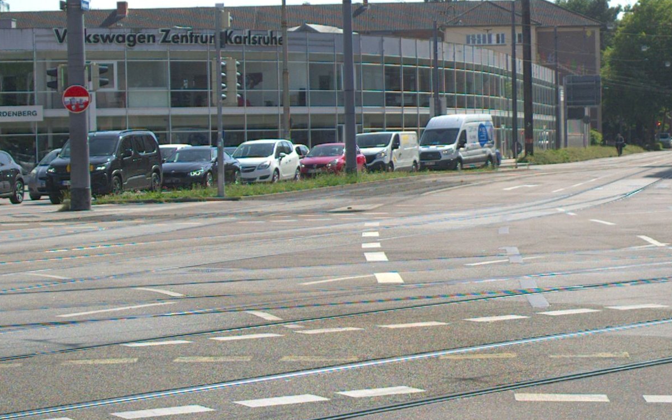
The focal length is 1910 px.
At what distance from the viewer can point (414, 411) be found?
10079 mm

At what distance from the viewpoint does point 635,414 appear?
9.81 meters

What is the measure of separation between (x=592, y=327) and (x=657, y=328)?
478mm

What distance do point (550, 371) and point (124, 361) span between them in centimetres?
283

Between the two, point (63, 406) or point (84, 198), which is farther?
point (84, 198)

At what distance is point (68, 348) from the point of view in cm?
1346

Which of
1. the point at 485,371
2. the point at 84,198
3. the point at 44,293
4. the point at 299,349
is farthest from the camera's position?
the point at 84,198

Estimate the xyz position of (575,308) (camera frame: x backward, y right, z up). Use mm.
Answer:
(-15613, 1958, -799)

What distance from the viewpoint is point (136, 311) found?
16443 mm

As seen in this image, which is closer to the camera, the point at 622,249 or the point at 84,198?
the point at 622,249

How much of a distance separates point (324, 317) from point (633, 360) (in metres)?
3.93

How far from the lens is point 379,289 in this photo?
18144 mm

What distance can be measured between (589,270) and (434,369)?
28.0 ft

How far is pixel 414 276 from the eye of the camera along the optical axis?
1974 cm

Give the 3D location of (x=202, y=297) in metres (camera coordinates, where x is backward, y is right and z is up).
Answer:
(-17.65, -1.23, -0.80)

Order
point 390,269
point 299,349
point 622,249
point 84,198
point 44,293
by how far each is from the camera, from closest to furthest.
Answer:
1. point 299,349
2. point 44,293
3. point 390,269
4. point 622,249
5. point 84,198

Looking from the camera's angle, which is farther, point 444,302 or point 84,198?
point 84,198

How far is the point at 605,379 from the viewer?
36.9 feet

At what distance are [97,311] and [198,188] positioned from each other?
34250 mm

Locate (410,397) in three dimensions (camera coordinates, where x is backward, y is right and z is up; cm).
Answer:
(-1052, 41, -102)

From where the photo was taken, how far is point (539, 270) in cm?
1999

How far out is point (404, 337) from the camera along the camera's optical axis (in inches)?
541

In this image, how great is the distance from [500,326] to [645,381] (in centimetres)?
337
